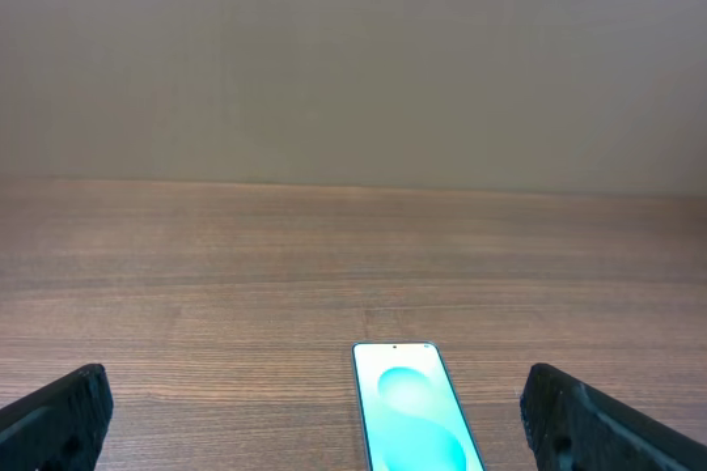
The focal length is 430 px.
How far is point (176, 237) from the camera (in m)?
0.477
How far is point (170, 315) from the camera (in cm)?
36.5
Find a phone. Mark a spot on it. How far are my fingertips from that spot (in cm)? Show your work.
Where the fingertips would meet: at (316, 386), depth: about 9.5 cm
Phone: at (416, 431), depth: about 27.2 cm
Forward = object depth - fingertip depth = 27.2 - 9.5 = 17.7 cm
Right of the fingertips: about 6.3 cm
Down from the fingertips: about 9.2 cm
Total distance = sqrt(forward^2 + right^2 + down^2) = sqrt(17.7^2 + 6.3^2 + 9.2^2) = 20.9 cm
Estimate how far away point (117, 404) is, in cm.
28.4
